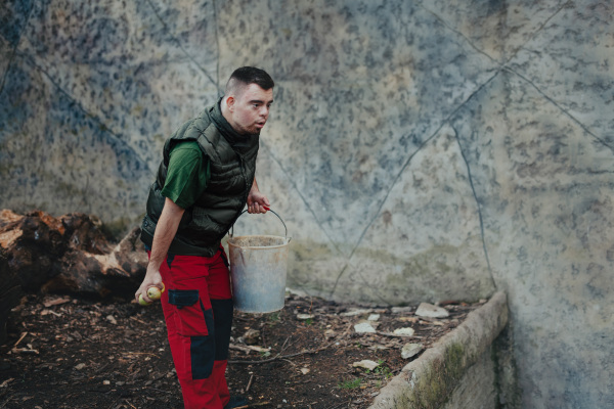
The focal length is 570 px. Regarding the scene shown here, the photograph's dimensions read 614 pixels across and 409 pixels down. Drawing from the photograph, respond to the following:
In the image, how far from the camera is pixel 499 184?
3.99 meters

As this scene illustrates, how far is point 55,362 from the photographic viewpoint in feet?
11.5

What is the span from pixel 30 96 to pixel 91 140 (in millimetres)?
779

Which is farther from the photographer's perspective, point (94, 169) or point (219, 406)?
point (94, 169)

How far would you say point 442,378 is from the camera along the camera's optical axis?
320 centimetres

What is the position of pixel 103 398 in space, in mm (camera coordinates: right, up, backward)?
(-1112, -1062, -3115)

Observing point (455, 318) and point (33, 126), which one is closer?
point (455, 318)

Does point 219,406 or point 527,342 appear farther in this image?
point 527,342

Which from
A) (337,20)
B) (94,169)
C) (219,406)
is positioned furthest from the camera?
(94,169)

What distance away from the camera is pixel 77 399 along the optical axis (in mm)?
3084

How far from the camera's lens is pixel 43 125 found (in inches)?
205

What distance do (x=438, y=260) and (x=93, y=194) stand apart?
3079 mm

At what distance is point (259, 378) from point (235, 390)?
0.17 meters

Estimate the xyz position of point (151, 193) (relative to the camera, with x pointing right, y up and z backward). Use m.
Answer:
(-0.75, 0.05, -2.77)

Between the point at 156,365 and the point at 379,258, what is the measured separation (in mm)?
1786

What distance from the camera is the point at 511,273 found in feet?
13.2

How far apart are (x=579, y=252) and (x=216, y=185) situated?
2541 mm

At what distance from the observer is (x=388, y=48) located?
414cm

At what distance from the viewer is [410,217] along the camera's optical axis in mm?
4199

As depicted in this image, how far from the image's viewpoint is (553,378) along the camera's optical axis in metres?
3.93

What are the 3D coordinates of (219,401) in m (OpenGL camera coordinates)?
(-0.42, -0.95, -2.75)

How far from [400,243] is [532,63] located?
5.07ft

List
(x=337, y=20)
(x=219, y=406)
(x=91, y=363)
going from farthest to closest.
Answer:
1. (x=337, y=20)
2. (x=91, y=363)
3. (x=219, y=406)
